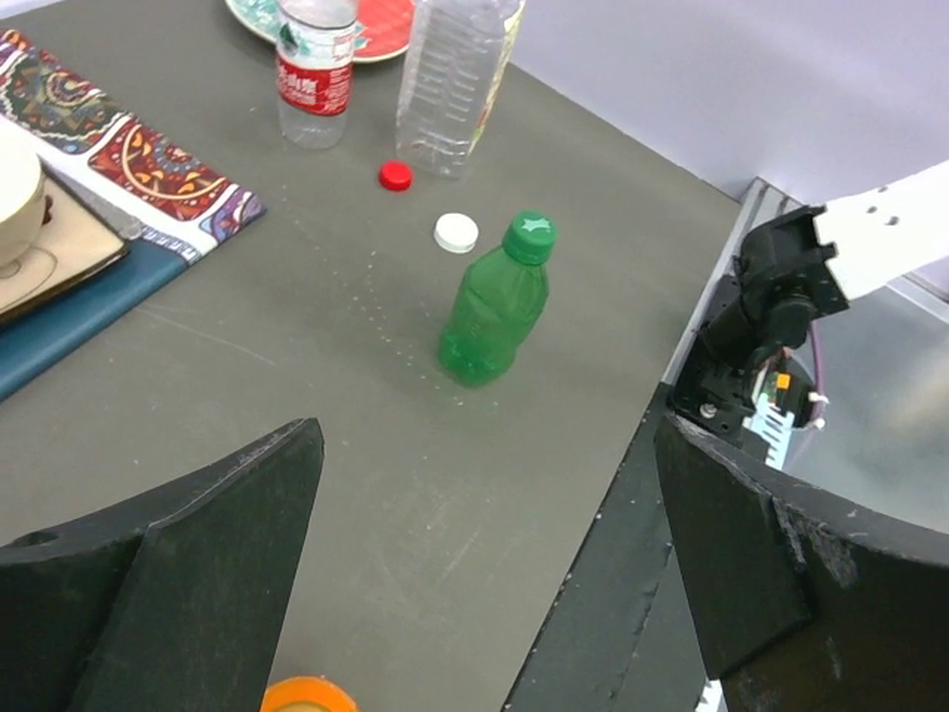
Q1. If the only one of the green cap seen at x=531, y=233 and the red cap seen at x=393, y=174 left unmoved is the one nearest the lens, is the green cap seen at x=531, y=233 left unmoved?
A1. yes

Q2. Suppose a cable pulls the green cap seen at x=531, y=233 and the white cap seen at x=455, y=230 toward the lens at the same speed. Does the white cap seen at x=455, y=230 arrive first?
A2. no

